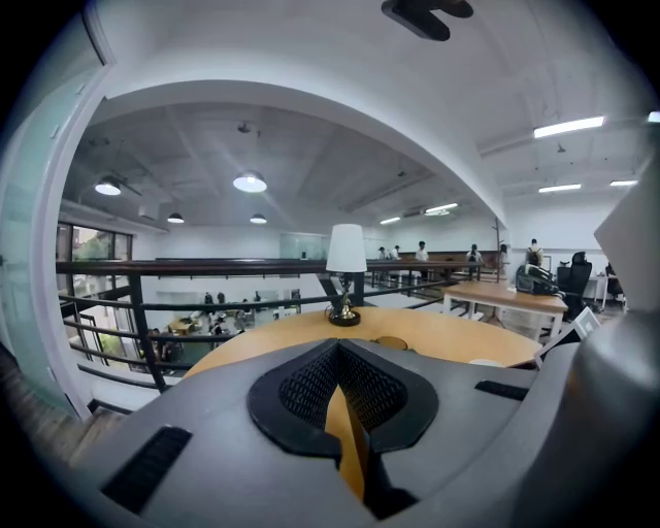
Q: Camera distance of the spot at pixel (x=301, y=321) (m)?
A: 0.58 meters
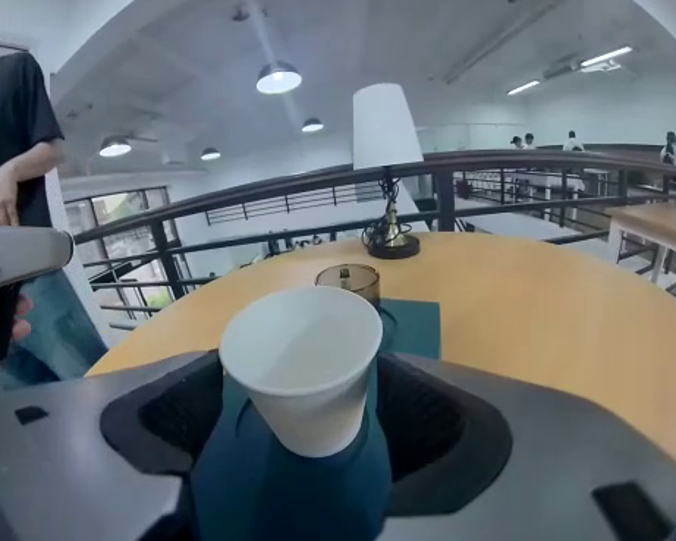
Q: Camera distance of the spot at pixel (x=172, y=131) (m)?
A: 3.05 meters
